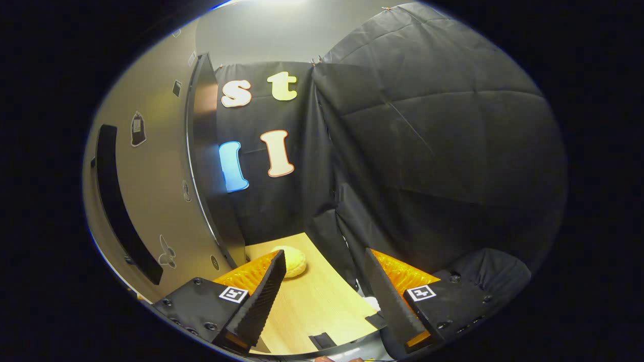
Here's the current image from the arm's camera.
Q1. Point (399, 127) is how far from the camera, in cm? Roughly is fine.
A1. It's about 48 centimeters away.

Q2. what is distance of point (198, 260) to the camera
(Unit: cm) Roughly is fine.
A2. The depth is 20 centimeters.

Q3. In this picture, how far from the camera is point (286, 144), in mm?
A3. 929 millimeters or so.

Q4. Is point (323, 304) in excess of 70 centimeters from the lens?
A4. no

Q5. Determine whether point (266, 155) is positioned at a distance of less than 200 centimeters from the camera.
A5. yes

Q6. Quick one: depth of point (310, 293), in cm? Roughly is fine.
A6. 45 centimeters from the camera.

